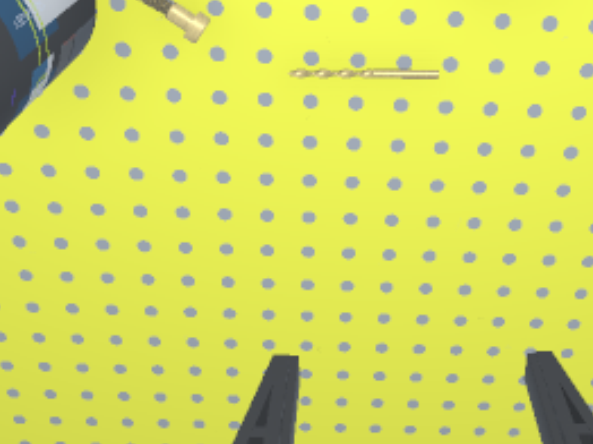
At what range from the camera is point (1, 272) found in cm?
38.5

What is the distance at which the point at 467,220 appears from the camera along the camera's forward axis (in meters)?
0.350

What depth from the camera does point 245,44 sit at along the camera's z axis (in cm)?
31.2

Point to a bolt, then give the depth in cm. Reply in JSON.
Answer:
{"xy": [175, 12], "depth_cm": 29.8}

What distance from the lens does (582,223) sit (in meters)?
0.347

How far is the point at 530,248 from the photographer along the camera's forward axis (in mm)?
356
